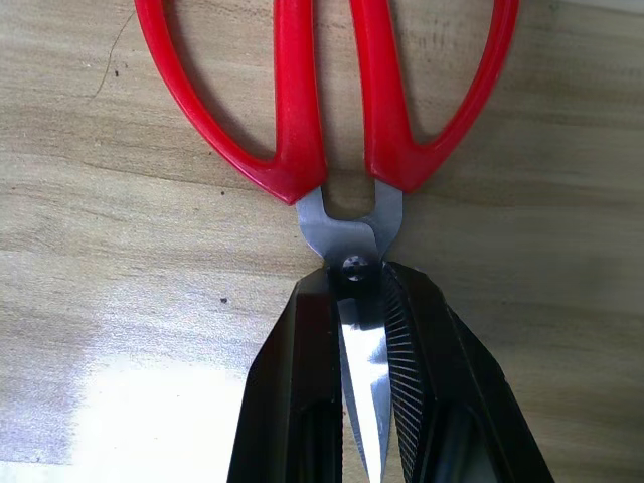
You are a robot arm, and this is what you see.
depth reading for the red-handled scissors seen at (x=292, y=121) (cm) = 10.0
measured depth of the surface at (x=110, y=151) (cm) = 10.2
depth at the surface at (x=3, y=253) (cm) = 10.3
3D dist the surface at (x=571, y=79) to the red-handled scissors seen at (x=292, y=121) (cm) = 7.7
the surface at (x=571, y=79) camera distance (cm) = 10.7
depth at the surface at (x=75, y=193) (cm) = 10.3
deeper of the surface at (x=473, y=385) and the surface at (x=332, y=110) = surface at (x=332, y=110)
